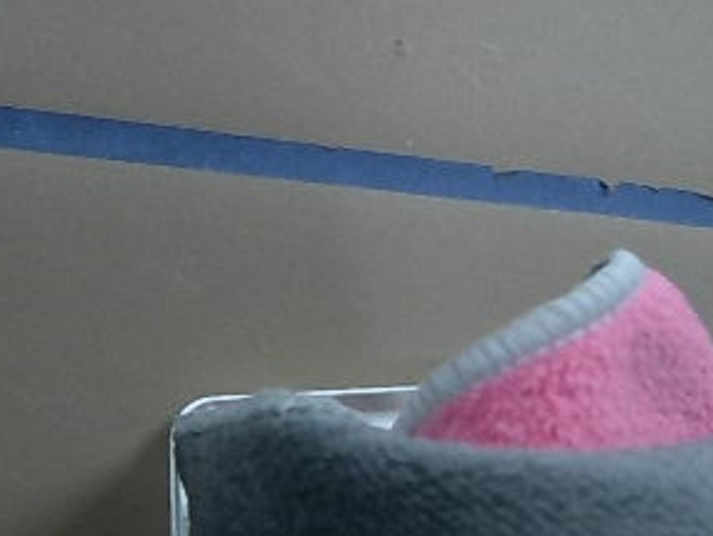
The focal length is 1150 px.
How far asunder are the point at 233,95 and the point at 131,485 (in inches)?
3.77

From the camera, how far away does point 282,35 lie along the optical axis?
0.29 meters

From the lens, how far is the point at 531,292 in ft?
0.98

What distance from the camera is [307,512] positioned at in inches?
6.48

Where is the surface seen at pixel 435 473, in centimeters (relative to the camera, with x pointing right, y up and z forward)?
(1.1, -2.8, 15.5)

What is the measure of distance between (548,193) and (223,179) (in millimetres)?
86

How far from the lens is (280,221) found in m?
0.28

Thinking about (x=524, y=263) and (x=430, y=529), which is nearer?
(x=430, y=529)

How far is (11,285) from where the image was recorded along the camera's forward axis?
0.877ft

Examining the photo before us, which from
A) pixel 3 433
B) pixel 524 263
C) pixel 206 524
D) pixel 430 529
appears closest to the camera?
pixel 430 529

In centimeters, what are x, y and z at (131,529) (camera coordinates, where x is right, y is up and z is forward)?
(-5.2, -6.1, 27.0)

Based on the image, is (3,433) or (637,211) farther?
(637,211)

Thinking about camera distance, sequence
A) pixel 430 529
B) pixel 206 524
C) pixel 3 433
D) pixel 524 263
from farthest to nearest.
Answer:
pixel 524 263, pixel 3 433, pixel 206 524, pixel 430 529

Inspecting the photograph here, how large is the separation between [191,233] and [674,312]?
0.12m

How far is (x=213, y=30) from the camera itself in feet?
0.93

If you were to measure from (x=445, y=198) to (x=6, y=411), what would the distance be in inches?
4.60

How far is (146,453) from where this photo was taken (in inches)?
10.71

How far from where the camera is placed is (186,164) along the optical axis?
0.28 m

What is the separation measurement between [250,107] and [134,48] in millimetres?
30

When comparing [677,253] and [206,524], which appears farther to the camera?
[677,253]

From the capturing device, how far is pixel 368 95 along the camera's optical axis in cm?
29.1

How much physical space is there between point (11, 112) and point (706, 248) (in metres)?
0.18

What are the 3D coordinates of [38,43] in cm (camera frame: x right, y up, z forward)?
(-7.3, 5.2, 27.2)
